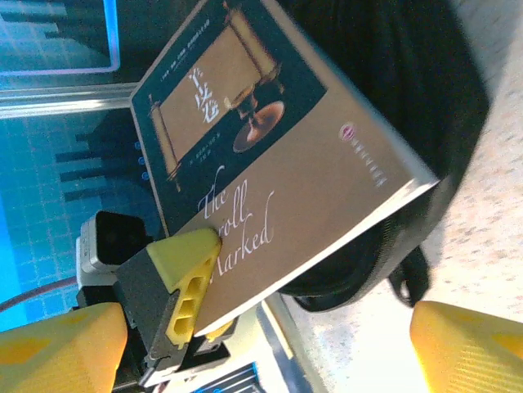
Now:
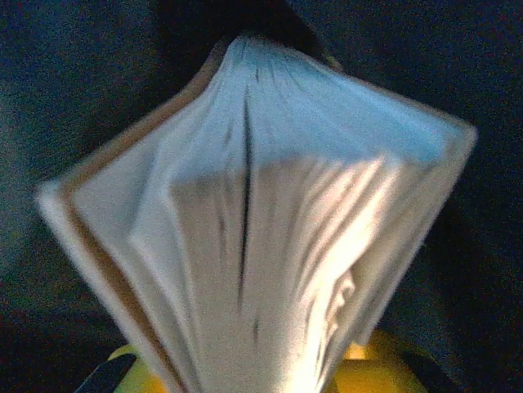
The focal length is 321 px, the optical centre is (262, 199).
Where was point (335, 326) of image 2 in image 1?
moved
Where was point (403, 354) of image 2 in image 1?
on the gripper
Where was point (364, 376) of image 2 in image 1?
on the gripper
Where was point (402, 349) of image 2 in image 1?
on the gripper
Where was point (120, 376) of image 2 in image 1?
on the gripper
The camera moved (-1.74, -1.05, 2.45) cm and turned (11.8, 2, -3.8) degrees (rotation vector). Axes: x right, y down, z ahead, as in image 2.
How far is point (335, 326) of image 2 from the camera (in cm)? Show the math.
Match in image 1: it moved, so can't triangulate
Depth ≈ 6.5 cm
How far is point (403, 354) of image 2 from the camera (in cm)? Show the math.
Match in image 1: it moves with the camera, so can't triangulate
Depth ≈ 6.2 cm
